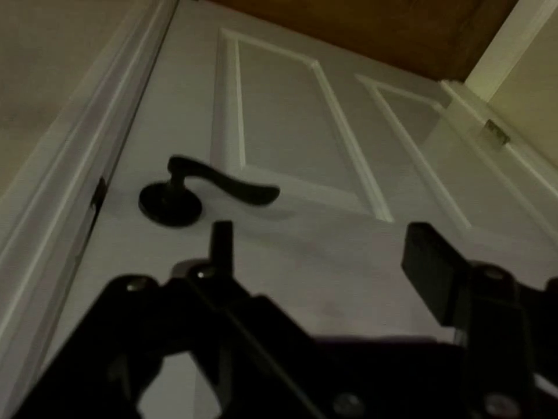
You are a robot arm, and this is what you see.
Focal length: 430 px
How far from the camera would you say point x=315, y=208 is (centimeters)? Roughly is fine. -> 49 centimeters.
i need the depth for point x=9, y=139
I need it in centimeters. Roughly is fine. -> 41 centimeters.
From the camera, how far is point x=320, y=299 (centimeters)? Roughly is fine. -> 38 centimeters.
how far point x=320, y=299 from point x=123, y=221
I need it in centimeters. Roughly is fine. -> 19 centimeters.
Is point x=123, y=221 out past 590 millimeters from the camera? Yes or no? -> No.
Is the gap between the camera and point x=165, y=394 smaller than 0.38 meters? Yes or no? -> Yes.
